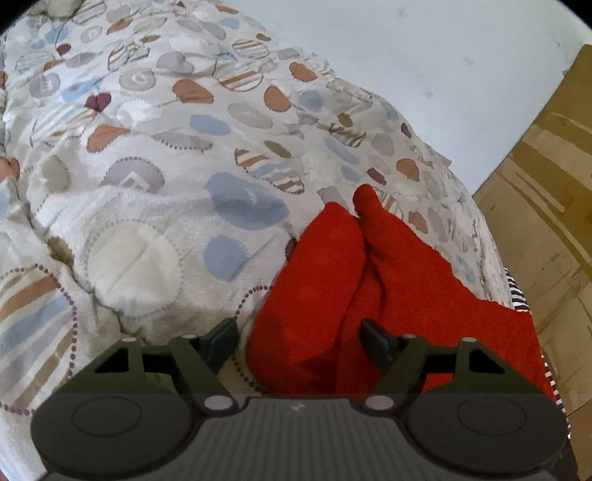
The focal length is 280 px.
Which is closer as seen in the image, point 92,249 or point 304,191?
point 92,249

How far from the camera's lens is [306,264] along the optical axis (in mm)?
188

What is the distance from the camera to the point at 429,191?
1.734 feet

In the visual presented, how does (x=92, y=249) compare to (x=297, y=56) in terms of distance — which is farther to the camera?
(x=297, y=56)

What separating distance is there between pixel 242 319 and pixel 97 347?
0.087 metres

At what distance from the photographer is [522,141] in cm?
109.8

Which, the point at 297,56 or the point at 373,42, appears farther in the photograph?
the point at 373,42

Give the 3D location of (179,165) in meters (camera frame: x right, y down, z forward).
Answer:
(-0.100, -0.077, 0.205)

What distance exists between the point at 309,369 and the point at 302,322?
29 millimetres

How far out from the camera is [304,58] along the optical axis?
491mm

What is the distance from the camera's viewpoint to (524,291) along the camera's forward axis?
84.6cm

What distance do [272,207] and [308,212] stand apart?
5.2 centimetres

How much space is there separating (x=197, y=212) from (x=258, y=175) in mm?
91

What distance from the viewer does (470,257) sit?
494 millimetres

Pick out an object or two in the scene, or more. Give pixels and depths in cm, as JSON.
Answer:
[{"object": "patterned duvet", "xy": [155, 184], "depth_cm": 18.4}, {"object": "red fleece garment", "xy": [333, 281], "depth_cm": 18.5}]

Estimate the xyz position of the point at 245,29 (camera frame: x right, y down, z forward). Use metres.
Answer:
(-0.125, -0.525, 0.461)

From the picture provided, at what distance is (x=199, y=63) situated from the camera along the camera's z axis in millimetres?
314

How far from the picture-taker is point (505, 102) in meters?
1.037
